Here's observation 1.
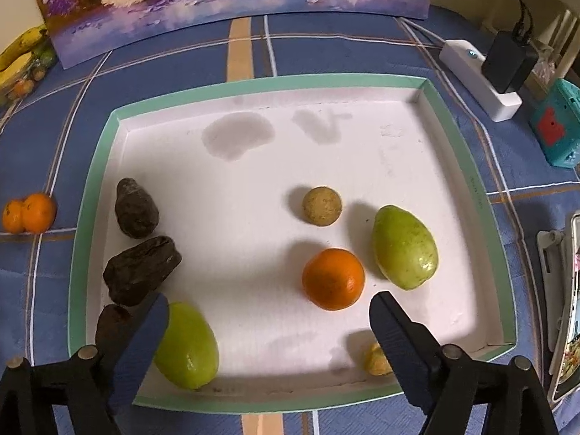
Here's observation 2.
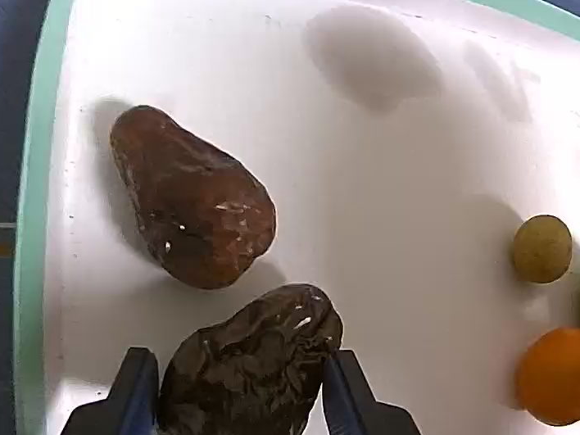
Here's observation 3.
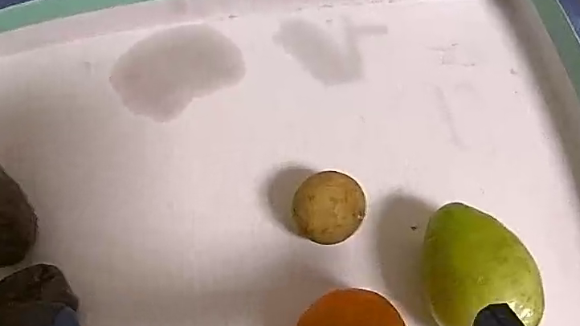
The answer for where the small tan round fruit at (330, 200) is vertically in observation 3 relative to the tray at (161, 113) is down.
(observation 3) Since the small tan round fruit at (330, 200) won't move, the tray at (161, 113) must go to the right in the image to meet it.
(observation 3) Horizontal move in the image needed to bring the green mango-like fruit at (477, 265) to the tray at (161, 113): left.
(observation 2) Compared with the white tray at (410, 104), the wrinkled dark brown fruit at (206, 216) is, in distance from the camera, closer.
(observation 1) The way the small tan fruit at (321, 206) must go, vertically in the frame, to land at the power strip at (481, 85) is up.
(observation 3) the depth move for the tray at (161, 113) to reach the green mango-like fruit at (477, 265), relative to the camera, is closer
